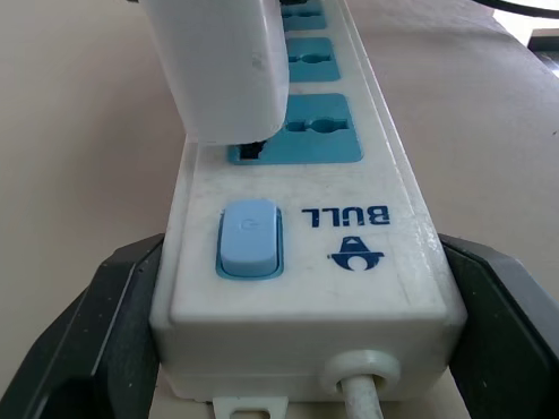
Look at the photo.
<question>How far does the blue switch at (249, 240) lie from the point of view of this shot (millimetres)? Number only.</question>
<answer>87</answer>
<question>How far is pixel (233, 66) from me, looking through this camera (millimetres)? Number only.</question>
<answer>86</answer>
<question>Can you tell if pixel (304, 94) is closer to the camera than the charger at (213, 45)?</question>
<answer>No</answer>
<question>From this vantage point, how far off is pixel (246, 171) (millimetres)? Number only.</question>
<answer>107</answer>
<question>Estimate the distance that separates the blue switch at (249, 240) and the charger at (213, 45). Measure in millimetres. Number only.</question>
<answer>37</answer>
